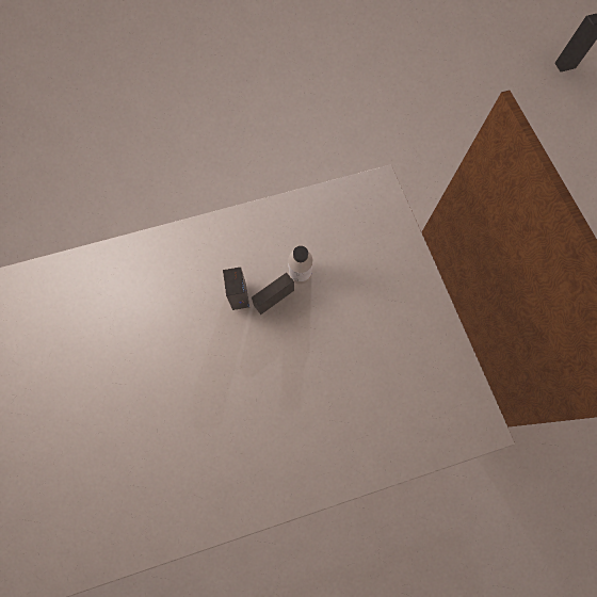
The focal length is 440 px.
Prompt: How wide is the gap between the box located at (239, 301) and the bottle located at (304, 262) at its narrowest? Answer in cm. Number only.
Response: 9

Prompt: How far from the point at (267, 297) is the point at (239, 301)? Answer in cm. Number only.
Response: 6

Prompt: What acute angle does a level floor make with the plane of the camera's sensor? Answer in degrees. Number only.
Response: 19

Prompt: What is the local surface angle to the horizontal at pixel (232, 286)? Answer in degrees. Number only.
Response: 0

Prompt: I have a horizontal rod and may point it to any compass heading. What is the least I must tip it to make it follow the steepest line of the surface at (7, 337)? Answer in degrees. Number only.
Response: 0

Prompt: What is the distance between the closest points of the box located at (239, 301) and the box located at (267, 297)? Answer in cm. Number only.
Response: 1

